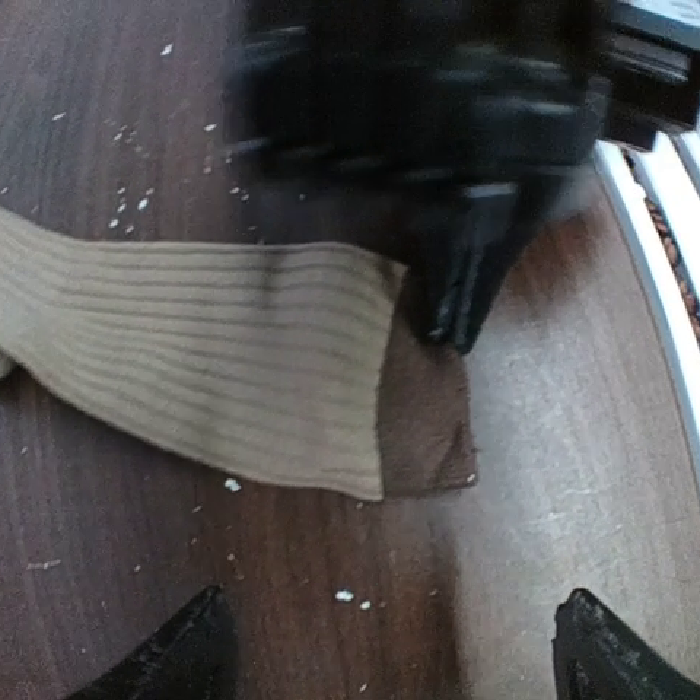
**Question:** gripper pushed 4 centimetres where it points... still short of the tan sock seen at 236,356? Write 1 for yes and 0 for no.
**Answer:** 1

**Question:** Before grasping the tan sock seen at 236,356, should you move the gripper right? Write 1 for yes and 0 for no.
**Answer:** 0

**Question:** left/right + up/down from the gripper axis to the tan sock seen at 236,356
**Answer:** left by 5.4 centimetres, then up by 2.3 centimetres

